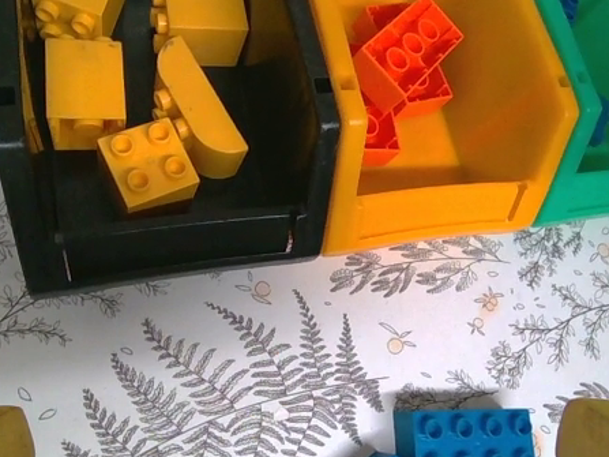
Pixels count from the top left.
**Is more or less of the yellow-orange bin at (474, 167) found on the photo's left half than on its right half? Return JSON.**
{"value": "less"}

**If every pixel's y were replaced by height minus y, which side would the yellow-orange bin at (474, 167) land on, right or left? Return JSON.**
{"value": "right"}

